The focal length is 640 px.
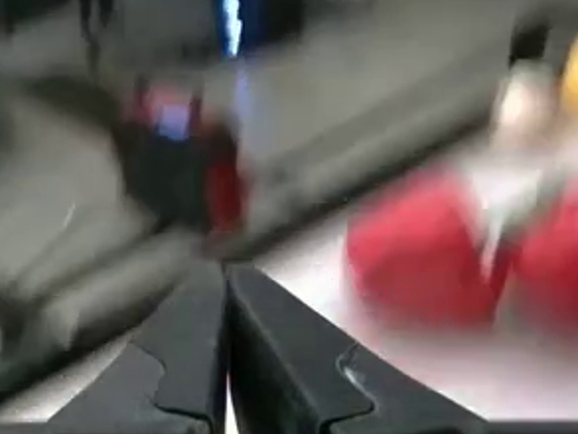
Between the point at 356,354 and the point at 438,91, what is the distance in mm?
3193

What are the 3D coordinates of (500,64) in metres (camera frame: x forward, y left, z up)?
(3.360, -1.017, 0.759)

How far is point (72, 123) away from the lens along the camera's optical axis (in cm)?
326.2

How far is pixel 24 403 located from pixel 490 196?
0.342 metres

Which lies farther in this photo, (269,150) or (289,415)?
(269,150)

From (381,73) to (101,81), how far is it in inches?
66.05

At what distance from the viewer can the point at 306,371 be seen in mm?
70

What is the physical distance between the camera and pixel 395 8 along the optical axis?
453.9cm

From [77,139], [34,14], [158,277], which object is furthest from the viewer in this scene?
[34,14]

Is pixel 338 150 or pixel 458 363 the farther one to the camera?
pixel 338 150

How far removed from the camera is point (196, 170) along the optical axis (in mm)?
1958

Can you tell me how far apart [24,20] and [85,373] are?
460.0 cm

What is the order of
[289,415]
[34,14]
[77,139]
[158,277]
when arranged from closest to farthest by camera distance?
[289,415] → [158,277] → [77,139] → [34,14]

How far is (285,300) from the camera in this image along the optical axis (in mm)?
91

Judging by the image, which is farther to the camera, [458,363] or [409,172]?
[409,172]

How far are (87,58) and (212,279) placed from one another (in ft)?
14.515

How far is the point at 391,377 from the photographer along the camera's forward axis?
7.1 cm

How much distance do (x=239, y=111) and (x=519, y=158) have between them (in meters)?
2.741

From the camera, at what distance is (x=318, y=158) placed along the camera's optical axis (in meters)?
2.651

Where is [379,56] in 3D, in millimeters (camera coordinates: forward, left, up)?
(3713, -493, 907)

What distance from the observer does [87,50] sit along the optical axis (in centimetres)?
411.2

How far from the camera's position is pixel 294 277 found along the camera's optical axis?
42.0cm

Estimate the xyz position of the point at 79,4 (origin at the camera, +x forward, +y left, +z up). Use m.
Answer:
(3.940, 1.354, 1.385)
